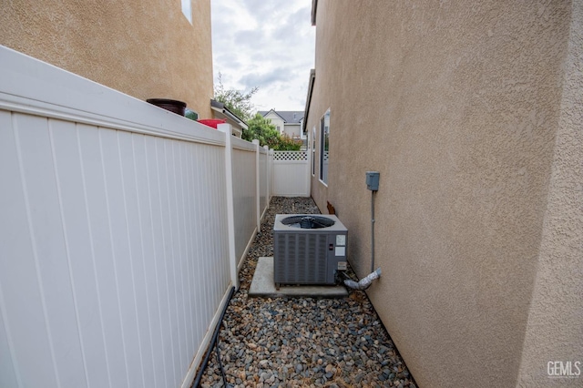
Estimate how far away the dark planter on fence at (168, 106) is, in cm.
169.0
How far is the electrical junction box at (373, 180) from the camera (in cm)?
231.2
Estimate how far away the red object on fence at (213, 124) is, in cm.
274.0
